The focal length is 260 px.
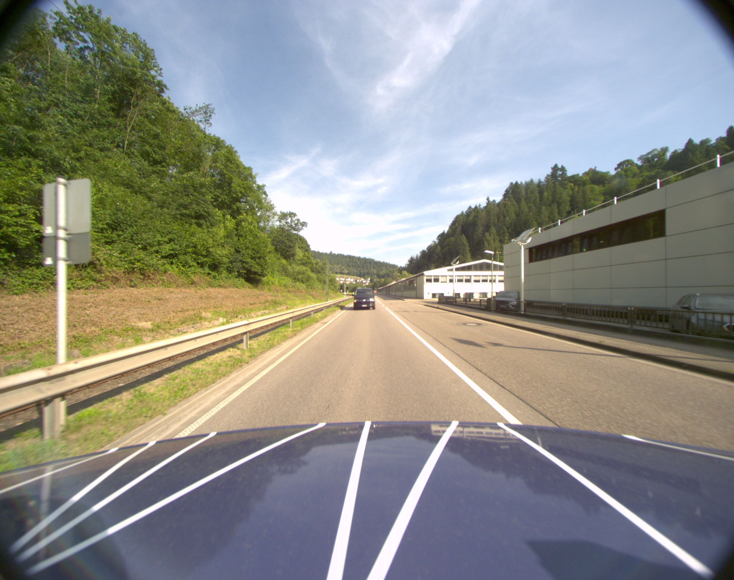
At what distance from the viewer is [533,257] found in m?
25.4

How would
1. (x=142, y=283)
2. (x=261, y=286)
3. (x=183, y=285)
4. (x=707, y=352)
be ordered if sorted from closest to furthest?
1. (x=707, y=352)
2. (x=142, y=283)
3. (x=183, y=285)
4. (x=261, y=286)

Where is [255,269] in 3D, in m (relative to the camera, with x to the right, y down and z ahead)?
(-12.80, -2.65, 29.31)

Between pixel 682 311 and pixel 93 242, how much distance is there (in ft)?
81.8

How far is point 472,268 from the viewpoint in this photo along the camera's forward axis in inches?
1655

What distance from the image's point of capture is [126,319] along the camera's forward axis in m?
12.1

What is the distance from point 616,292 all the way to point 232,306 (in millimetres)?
27203

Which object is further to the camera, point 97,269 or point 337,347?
point 97,269

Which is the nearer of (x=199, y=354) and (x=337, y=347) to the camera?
(x=199, y=354)

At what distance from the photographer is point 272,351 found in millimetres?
7202

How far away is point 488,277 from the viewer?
41969mm

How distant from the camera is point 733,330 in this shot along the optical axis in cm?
628

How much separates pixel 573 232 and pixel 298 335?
21.7 metres

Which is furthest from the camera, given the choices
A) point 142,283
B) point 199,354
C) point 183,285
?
point 183,285

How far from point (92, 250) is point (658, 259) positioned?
2949cm

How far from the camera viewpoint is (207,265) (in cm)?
2329

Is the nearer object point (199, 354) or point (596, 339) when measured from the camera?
point (199, 354)

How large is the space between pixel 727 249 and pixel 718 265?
73cm

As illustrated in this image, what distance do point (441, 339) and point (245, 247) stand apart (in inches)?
1016

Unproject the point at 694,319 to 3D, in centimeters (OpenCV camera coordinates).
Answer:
(761, 63, 601)

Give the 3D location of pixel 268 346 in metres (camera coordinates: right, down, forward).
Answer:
(-3.00, 1.60, 7.72)

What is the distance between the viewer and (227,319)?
17.6 m

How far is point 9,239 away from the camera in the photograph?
990 centimetres
